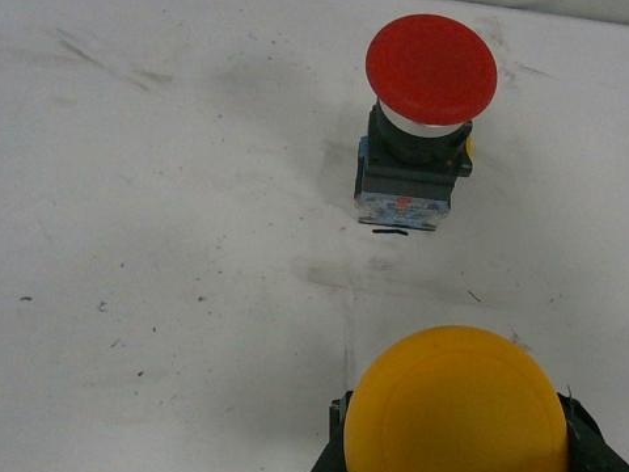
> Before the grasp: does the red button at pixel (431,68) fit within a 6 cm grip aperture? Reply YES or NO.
YES.
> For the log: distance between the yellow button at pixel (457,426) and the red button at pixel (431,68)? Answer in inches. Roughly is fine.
4
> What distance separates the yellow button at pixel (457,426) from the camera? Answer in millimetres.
82
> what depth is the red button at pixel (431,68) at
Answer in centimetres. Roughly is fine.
15
